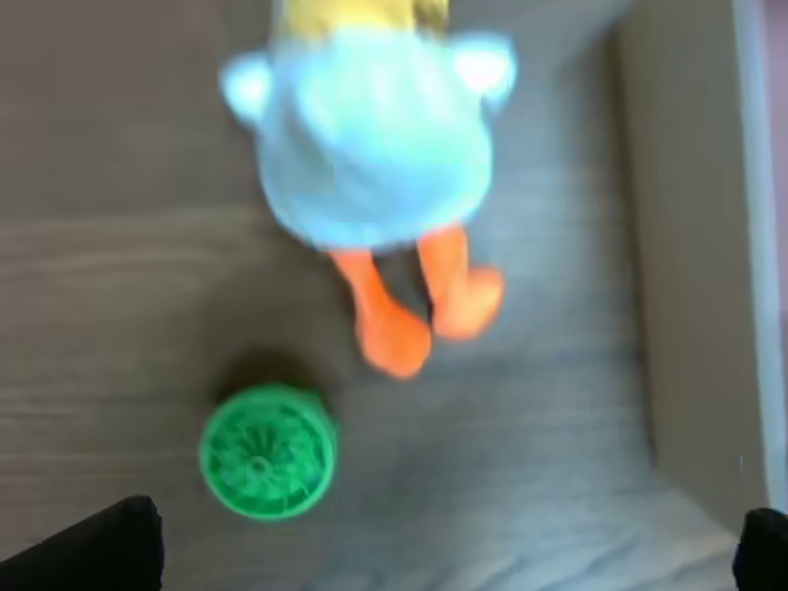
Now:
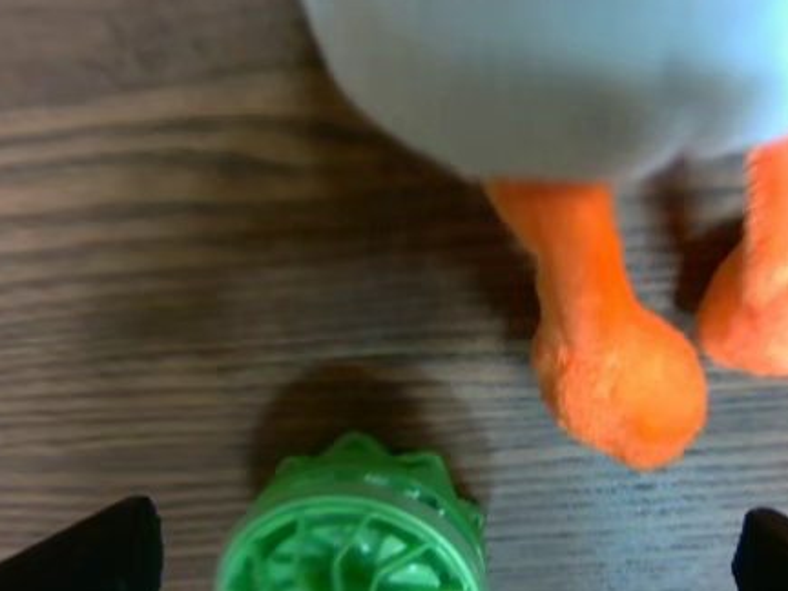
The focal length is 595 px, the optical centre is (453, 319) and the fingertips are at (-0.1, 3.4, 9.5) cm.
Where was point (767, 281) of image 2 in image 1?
[435, 292]
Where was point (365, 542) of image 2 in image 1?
[275, 418]
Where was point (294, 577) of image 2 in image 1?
[240, 435]
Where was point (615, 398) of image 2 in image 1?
[385, 340]
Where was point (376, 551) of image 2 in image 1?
[280, 421]
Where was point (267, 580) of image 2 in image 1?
[227, 438]
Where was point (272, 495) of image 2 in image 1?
[231, 399]
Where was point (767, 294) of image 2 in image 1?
[437, 297]
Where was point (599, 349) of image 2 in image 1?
[376, 319]
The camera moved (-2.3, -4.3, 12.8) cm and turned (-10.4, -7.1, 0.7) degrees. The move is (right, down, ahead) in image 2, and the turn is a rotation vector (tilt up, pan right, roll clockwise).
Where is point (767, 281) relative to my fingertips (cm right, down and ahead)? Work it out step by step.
Match in image 1: (435, 292)
Lens distortion: small
Without the rotation = (435, 292) rotated by (10.4, 7.1, -0.7) degrees = (509, 181)
Disparity in x = 509 − 767 = -258 px
Pixels from centre = 509 − 453 = 56 px
Depth = (focal length × move right − pixels from centre × move ahead) / disparity = (595 × (-2.3) − 56 × 12.8) / (-258) = (-1368.5 − 716.8) / (-258) = -2085.3 / (-258) = 8.1 cm
Right of the camera = (x − centre x) × depth / focal length = (767 − 453) × 8.1 / 595 = 4.3 cm
Down from the camera = (y − centre y) × depth / focal length = (281 − 319) × 8.1 / 595 = -0.5 cm
From the fingertips = (right, down, depth) − fingertips = (4.3, -0.5, 8.1) − (-0.1, 3.4, 9.5) = (4.4, -3.9, -1.4) cm
Between the fingers? no
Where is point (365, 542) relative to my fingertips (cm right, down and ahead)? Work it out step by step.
Match in image 1: (275, 418)
Lens distortion: small
Without the rotation = (275, 418) rotated by (10.4, 7.1, -0.7) degrees = (355, 309)
Disparity in y = 309 − 542 = -233 px
Pixels from centre = 309 − 319 = -10 px
Depth = (focal length × move down − pixels from centre × move ahead) / disparity = (595 × (-4.3) − (-10) × 12.8) / (-233) = (-2558.5 − (-128)) / (-233) = -2430.5 / (-233) = 10.4 cm
Right of the camera = (x − centre x) × depth / focal length = (365 − 453) × 10.4 / 595 = -1.5 cm
Down from the camera = (y − centre y) × depth / focal length = (542 − 319) × 10.4 / 595 = 3.9 cm
From the fingertips = (right, down, depth) − fingertips = (-1.5, 3.9, 10.4) − (-0.1, 3.4, 9.5) = (-1.4, 0.5, 0.9) cm
Between the fingers? maybe
